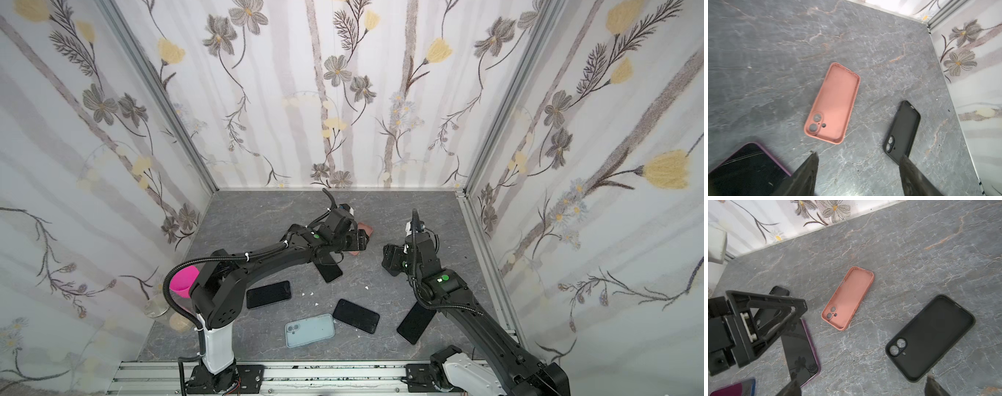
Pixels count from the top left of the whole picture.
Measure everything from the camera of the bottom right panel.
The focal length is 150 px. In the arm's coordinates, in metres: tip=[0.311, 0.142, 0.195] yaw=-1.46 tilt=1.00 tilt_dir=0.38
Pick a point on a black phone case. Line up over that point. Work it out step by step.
Black phone case: at (930, 338)
Going straight down, the gripper lands at: (902, 385)
Gap right in the picture ≈ 0.059 m
Gap up in the picture ≈ 0.070 m
Picture right, in the arm's axes = (cos(yaw), sin(yaw)) = (cos(-1.46), sin(-1.46)) = (0.111, -0.994)
Picture up, in the arm's axes = (-sin(yaw), cos(yaw)) = (0.994, 0.111)
Move = gap right * picture right + gap up * picture up = 0.059 * (0.111, -0.994) + 0.070 * (0.994, 0.111) = (0.076, -0.051) m
Target = tip + move = (0.311, 0.142) + (0.076, -0.051) = (0.387, 0.091) m
Length of the move = sqrt(0.076^2 + (-0.051)^2) = 0.092 m
Lined up to begin with (within 0.02 m)? 0.092 >= 0.02, so no
